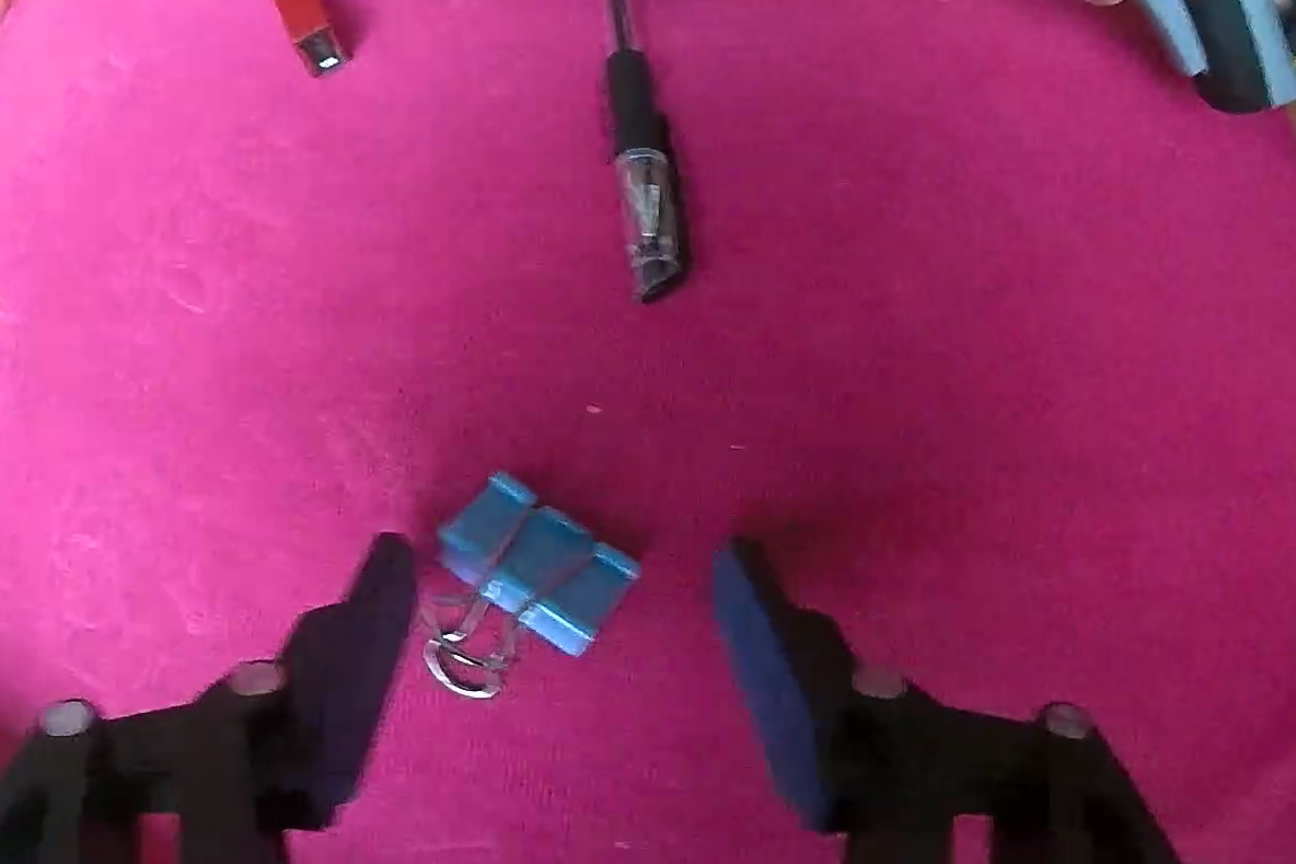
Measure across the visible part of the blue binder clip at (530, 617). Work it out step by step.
True size ≈ 3.3 cm
Edges: (443, 556), (581, 652)
Apparent size = √((581 − 443)² + (652 − 556)²) = 168 px
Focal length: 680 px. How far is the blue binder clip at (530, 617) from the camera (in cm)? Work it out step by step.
Depth = focal length × true size ÷ apparent size = 680 × 3.3 ÷ 168 = 13.4 cm
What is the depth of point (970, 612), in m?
0.123
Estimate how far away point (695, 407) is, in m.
0.142
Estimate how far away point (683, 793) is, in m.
0.120
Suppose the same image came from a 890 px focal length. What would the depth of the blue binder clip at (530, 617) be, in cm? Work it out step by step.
Depth = focal length × true size ÷ apparent size = 890 × 3.3 ÷ 168 = 17.5 cm
